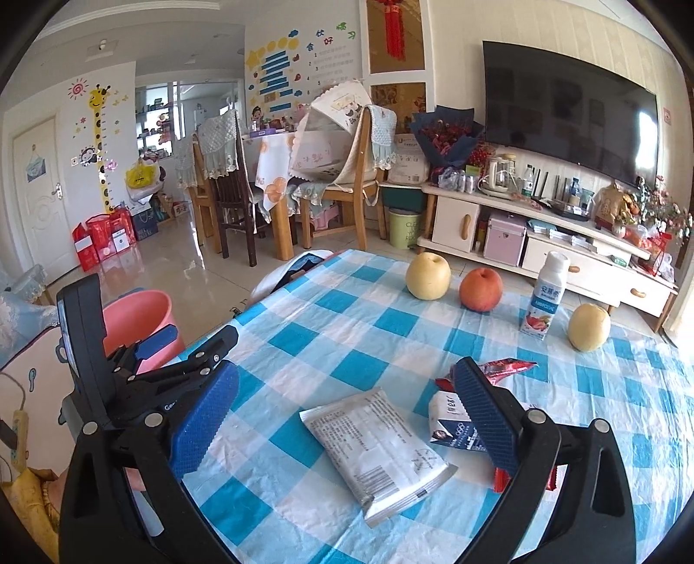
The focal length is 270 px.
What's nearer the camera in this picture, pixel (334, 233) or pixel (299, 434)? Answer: pixel (299, 434)
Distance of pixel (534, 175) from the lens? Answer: 1.2 m
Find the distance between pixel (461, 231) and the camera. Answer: 1.4 m
